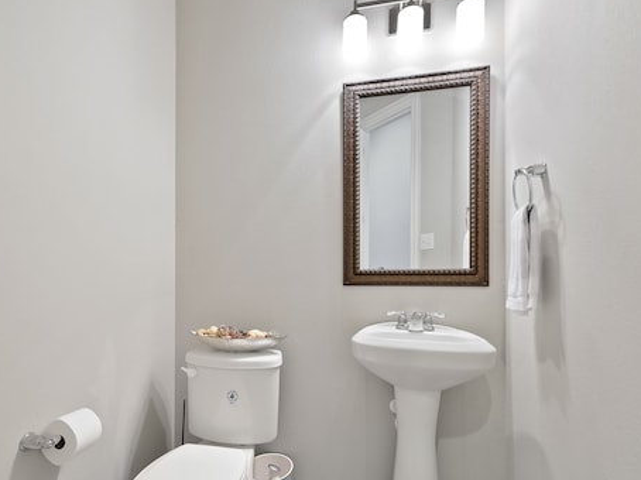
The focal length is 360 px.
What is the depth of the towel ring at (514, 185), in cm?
117.6
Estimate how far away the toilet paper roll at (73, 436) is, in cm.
102.3
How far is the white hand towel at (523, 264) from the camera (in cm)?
107.3
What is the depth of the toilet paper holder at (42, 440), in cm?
100.8
